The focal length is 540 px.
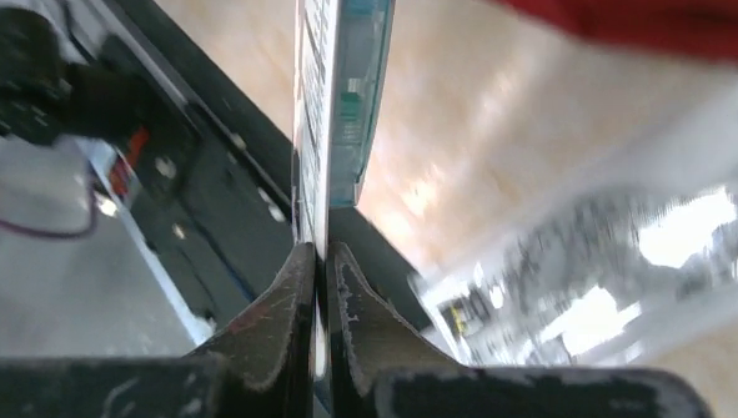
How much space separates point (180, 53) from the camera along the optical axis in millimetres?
452

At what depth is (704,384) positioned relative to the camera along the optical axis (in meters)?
0.221

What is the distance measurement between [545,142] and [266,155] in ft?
0.639

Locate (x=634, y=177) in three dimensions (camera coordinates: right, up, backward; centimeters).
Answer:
(11.4, 1.4, -23.6)

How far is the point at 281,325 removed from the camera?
0.088 meters

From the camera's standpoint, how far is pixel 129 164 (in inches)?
18.17

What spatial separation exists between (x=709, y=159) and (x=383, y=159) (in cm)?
15.9

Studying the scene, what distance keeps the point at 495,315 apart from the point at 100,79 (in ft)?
1.153

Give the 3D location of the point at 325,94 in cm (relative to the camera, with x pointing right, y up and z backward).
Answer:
(-0.9, 2.4, -11.1)

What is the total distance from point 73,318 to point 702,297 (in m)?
0.508

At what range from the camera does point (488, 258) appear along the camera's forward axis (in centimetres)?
27.2

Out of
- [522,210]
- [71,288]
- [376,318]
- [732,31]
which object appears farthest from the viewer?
[71,288]

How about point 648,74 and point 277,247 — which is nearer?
point 648,74

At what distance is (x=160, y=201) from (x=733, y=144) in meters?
0.379

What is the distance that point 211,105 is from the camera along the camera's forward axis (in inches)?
16.60

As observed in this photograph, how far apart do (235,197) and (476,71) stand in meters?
0.196

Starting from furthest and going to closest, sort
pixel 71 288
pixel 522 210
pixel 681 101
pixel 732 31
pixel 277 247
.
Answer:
pixel 71 288 > pixel 277 247 > pixel 522 210 > pixel 681 101 > pixel 732 31

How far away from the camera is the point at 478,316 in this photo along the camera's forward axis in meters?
0.272

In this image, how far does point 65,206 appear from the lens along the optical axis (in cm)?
53.6

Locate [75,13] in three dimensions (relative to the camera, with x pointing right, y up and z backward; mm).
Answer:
(-321, 214, -558)

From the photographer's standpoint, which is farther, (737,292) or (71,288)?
(71,288)

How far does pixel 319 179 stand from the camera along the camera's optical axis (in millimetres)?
123

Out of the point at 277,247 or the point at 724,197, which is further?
the point at 277,247
